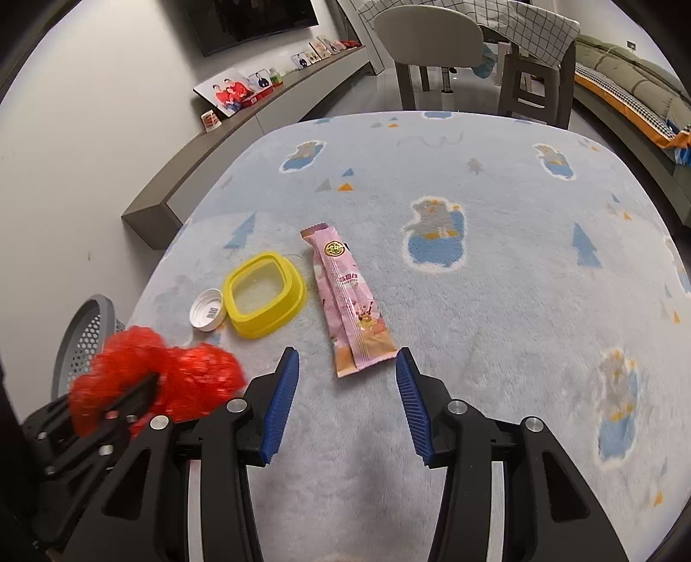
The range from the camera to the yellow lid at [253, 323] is 7.5 in.
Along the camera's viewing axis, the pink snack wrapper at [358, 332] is 6.6 in out.
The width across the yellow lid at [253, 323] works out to 2.6 in.
